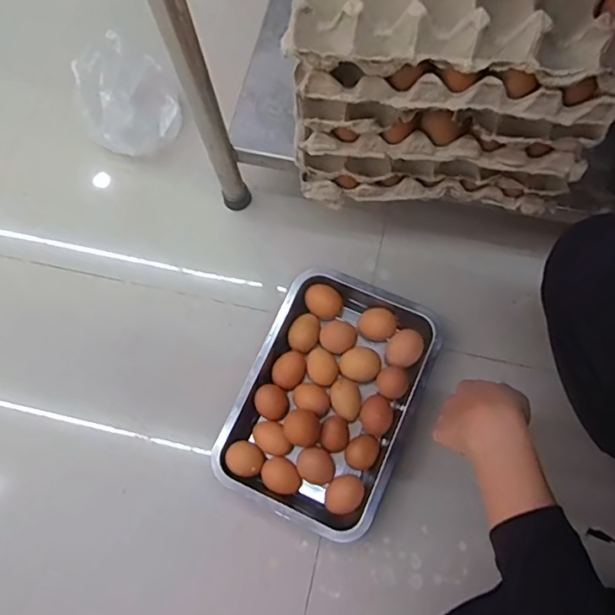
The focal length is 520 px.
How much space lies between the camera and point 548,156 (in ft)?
1.699

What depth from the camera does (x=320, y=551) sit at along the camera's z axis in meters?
0.652

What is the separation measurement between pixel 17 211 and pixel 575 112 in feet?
2.559

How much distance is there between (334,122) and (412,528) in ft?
1.619

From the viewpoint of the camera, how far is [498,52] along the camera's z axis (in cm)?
42.0

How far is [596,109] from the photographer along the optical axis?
436 mm

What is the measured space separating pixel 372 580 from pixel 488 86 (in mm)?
563

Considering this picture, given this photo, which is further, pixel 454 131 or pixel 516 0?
pixel 454 131

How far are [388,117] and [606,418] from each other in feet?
1.145

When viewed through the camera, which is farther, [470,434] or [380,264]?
[380,264]

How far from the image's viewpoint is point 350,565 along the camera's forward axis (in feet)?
2.114

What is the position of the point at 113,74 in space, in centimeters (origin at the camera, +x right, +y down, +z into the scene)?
(-28.4, -34.1, 76.3)

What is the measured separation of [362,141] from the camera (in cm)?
53.1

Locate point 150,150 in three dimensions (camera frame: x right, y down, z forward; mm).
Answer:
(-234, -234, 778)

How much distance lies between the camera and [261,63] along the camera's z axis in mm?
696

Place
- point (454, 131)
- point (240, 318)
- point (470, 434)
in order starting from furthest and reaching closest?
point (240, 318) → point (454, 131) → point (470, 434)

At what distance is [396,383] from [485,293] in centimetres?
18.4

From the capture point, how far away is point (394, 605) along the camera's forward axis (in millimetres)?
632

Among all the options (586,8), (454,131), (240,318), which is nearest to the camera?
(586,8)

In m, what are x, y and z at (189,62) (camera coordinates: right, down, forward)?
(-0.116, -0.239, 0.509)

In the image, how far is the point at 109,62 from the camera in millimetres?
760

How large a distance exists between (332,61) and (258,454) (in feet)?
1.529

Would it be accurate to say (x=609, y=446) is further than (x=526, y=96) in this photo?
Yes
